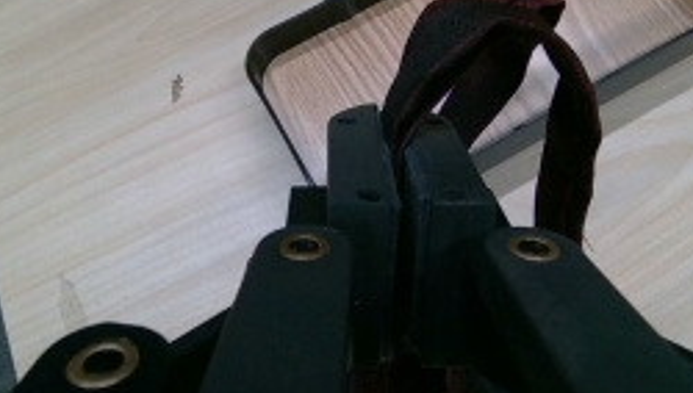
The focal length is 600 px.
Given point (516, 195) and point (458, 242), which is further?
point (516, 195)

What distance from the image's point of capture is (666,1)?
26.7 cm

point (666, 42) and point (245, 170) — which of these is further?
point (245, 170)

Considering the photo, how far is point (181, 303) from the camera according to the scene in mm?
260

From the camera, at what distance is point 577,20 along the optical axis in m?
0.270

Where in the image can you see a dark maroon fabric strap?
(492,56)

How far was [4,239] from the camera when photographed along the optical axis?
0.282 m

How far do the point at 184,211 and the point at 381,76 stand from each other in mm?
109

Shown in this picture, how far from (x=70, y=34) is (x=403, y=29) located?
0.588 ft

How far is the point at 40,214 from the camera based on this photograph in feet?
0.929

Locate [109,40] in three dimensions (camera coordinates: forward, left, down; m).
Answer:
(0.312, 0.125, -0.083)

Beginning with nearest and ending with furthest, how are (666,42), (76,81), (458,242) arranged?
(458,242), (666,42), (76,81)

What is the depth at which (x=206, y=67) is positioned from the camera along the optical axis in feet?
0.976

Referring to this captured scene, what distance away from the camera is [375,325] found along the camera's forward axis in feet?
0.294

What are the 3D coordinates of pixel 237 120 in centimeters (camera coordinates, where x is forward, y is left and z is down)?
(28.5, 5.2, -3.7)

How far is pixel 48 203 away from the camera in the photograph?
11.20 inches

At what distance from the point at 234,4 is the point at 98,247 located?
14.0 centimetres

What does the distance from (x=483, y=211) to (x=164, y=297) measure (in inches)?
8.09
